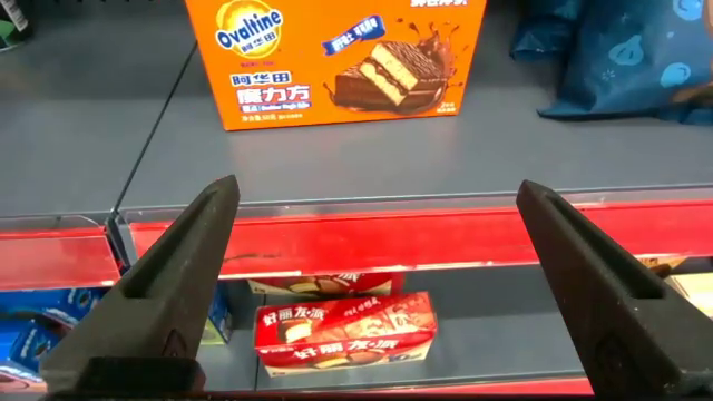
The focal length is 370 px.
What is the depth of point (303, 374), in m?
0.52
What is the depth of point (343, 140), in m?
0.25
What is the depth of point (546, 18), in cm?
31.6
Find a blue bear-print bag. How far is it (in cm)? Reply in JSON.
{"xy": [640, 68], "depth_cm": 22.9}
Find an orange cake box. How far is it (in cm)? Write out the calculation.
Location: (315, 61)
Endpoints: (205, 65), (469, 65)
Size in the image = 469 − 205 = 264 px
Physical size ≈ 17.0 cm
Distance = focal length × physical size / size in the image = 370 × 17.0 / 264 = 23.8 cm
